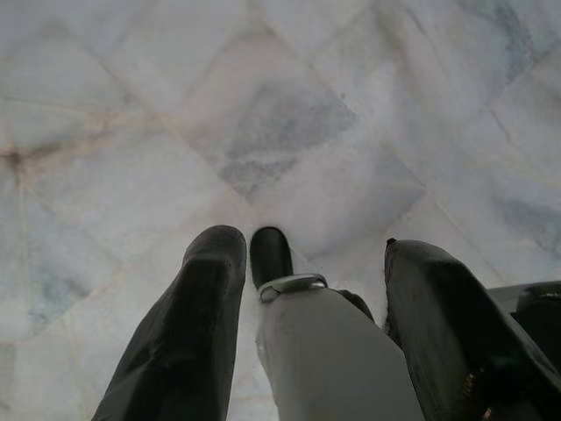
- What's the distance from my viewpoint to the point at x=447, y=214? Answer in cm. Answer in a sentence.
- Measured from the camera, the point at x=447, y=214 is 66.8cm away.
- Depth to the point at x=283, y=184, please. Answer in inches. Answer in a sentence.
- The point at x=283, y=184 appears at a camera distance of 25.2in.
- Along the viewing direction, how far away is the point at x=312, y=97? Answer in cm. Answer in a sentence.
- The depth of the point at x=312, y=97 is 64.5cm.
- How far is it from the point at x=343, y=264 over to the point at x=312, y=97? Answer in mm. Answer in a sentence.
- The vector from the point at x=343, y=264 to the point at x=312, y=97 has a length of 307mm.
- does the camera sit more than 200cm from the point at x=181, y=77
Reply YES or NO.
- NO
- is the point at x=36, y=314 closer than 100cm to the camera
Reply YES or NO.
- YES
